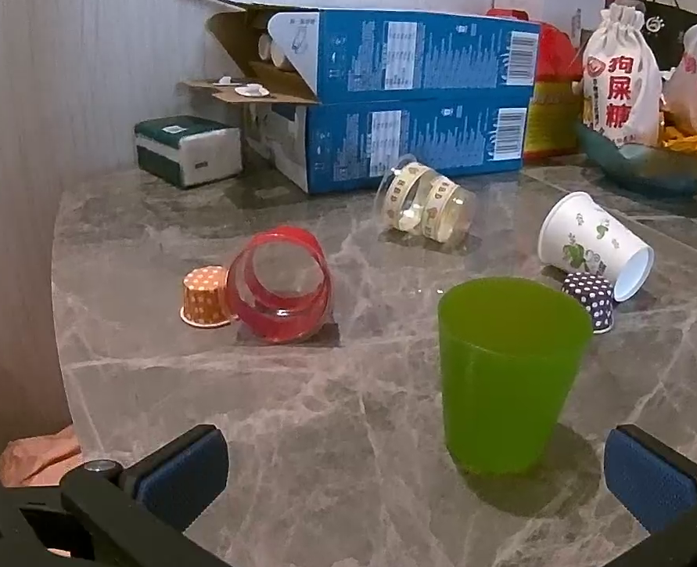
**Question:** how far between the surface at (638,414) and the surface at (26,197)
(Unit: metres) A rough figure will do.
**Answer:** 0.75 m

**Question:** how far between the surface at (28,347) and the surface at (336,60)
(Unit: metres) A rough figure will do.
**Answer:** 0.60 m

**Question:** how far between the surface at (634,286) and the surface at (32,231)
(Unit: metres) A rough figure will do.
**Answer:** 0.73 m

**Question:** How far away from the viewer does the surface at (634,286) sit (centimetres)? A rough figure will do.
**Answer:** Maybe 43 cm.

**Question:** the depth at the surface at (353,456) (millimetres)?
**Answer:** It's roughly 289 mm from the lens.

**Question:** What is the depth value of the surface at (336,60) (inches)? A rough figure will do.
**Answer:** I'd estimate 22 in.

